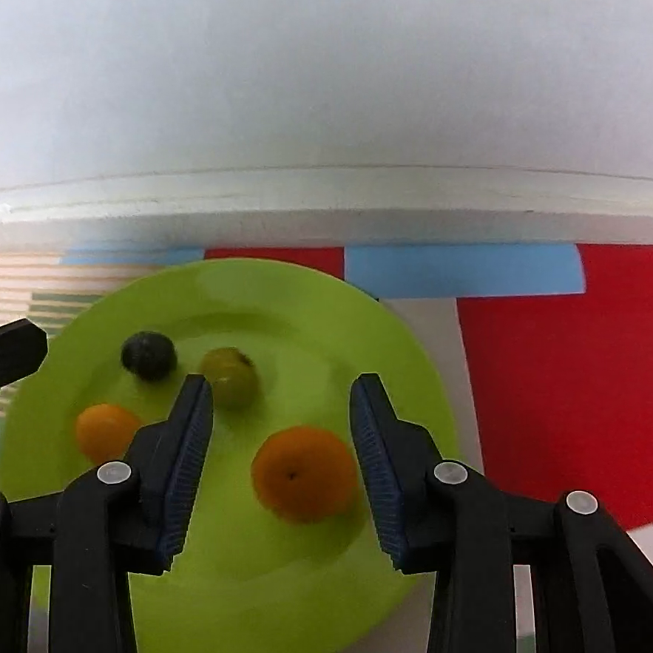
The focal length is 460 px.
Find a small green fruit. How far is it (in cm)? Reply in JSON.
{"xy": [232, 376], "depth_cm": 20.4}
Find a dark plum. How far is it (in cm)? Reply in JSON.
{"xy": [148, 356], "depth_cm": 21.6}
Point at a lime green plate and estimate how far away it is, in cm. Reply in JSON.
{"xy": [348, 295], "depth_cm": 24.2}
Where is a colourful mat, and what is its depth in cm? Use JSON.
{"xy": [592, 370], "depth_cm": 20.6}
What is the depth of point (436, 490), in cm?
7.3
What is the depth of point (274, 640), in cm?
12.6
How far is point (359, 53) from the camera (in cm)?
20.9
